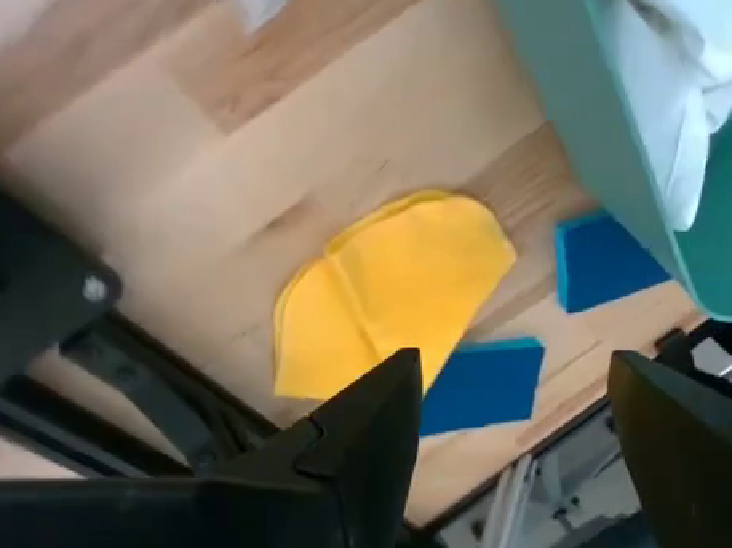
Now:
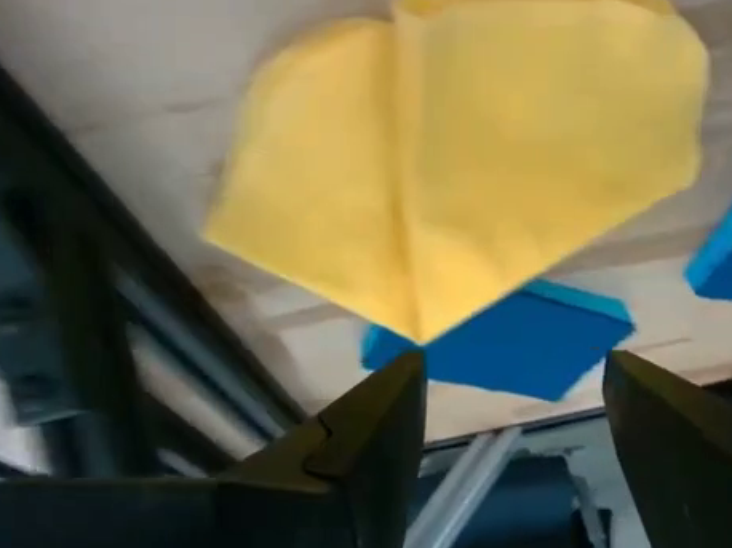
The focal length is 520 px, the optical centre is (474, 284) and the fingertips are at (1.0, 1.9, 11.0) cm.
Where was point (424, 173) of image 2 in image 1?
[370, 315]
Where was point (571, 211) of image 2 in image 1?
[456, 300]
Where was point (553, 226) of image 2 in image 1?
[451, 311]
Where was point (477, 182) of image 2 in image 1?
[399, 308]
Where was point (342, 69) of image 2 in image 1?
[312, 285]
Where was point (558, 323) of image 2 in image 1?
[497, 364]
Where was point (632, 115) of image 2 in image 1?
[460, 244]
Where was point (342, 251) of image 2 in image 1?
[347, 371]
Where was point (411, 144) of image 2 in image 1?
[357, 304]
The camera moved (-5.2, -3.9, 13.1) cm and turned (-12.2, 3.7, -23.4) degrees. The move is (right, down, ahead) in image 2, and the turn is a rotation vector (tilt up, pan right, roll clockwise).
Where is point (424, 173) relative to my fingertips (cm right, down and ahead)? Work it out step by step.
Same point in image 1: (370, 315)
Lens distortion: small
Without the rotation = (370, 315) rotated by (12.2, -3.7, 23.4) degrees = (352, 154)
Shift in x = 352 - 424 = -72 px
Pixels from centre = 352 - 474 = -122 px
Depth = (focal length * move right - pixels from centre * move ahead) / shift = (520 * (-5.2) - (-122) * 13.1) / (-72) = (-2704 - (-1598.2)) / (-72) = -1105.8 / (-72) = 15.4 cm
Right of the camera = (x - centre x) * depth / focal length = (424 - 474) * 15.4 / 520 = -1.5 cm
Down from the camera = (y - centre y) * depth / focal length = (173 - 284) * 15.4 / 520 = -3.3 cm
Offset = (right, down, depth) - fingertips = (-1.5, -3.3, 15.4) - (1.0, 1.9, 11.0) = (-2.5, -5.2, 4.4) cm
Between the fingers? no
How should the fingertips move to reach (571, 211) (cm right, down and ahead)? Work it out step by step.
Same point in image 1: (456, 300)
Lens distortion: small
Without the rotation = (456, 300) rotated by (12.2, -3.7, 23.4) degrees = (440, 175)
Shift in x = 440 - 571 = -131 px
Pixels from centre = 440 - 474 = -34 px
Depth = (focal length * move right - pixels from centre * move ahead) / shift = (520 * (-5.2) - (-34) * 13.1) / (-131) = (-2704 - (-445.4)) / (-131) = -2258.6 / (-131) = 17.2 cm
Right of the camera = (x - centre x) * depth / focal length = (571 - 474) * 17.2 / 520 = 3.2 cm
Down from the camera = (y - centre y) * depth / focal length = (211 - 284) * 17.2 / 520 = -2.4 cm
Offset = (right, down, depth) - fingertips = (3.2, -2.4, 17.2) - (1.0, 1.9, 11.0) = (2.2, -4.3, 6.2) cm
Between the fingers? no
